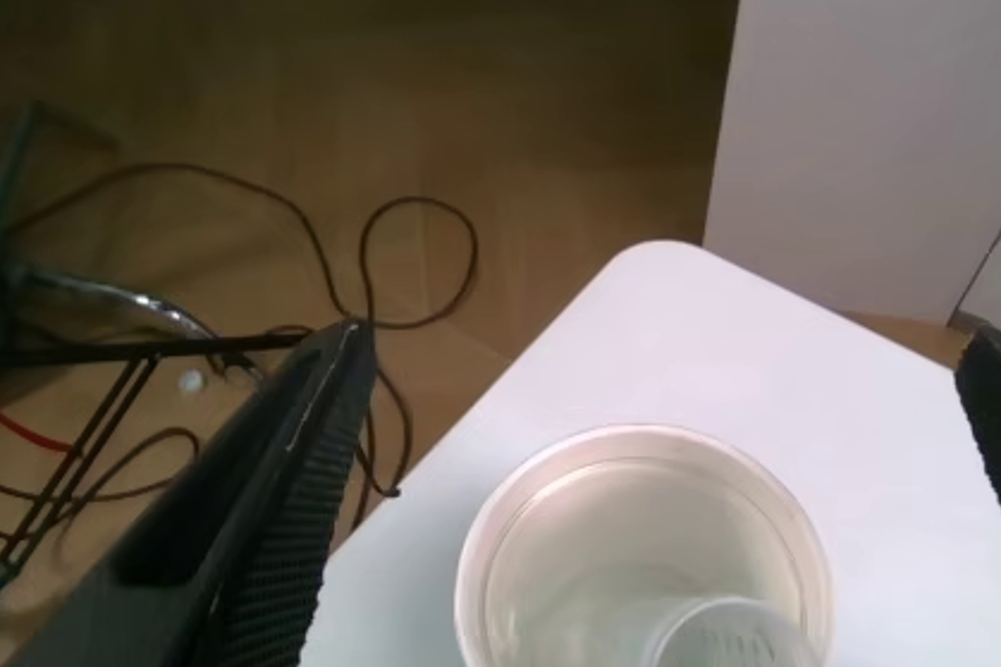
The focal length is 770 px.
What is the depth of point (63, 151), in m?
1.594
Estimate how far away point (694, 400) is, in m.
0.293
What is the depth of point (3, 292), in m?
1.183
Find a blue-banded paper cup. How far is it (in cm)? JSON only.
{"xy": [643, 582], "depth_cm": 17.1}
